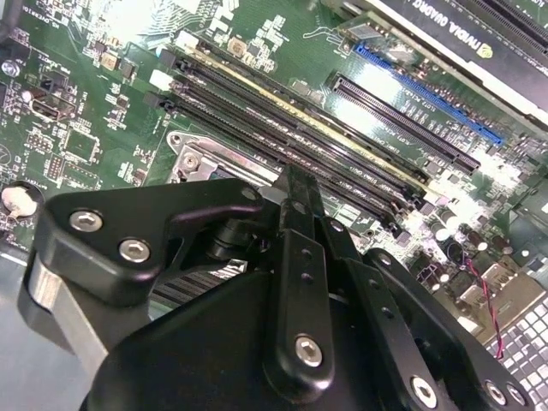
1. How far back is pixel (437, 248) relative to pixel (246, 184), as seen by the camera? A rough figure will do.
Around 0.10 m, I think.
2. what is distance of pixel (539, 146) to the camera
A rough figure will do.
0.18 m from the camera.
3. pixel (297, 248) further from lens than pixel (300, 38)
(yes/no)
no
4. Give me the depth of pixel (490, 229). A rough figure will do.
That's 0.21 m.
